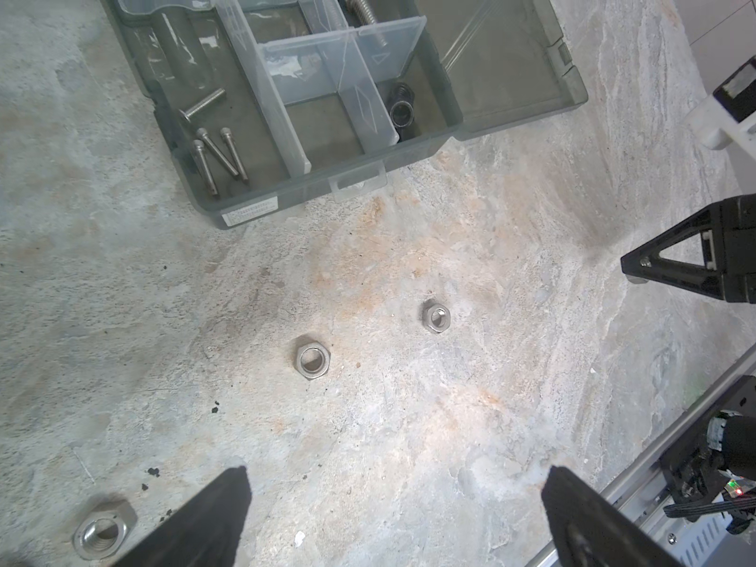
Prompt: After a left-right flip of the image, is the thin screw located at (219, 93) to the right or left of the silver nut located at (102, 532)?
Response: left

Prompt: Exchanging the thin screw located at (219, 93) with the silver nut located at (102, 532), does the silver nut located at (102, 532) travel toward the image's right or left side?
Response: right

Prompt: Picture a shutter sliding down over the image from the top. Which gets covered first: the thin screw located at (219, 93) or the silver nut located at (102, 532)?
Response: the thin screw

